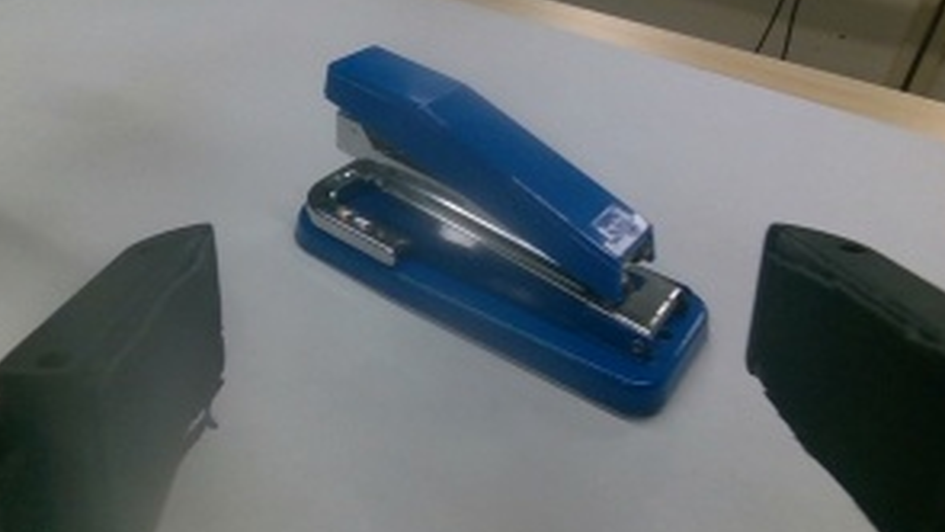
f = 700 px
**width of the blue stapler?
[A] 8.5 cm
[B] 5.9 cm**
[B]

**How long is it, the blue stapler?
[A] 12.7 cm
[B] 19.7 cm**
[A]

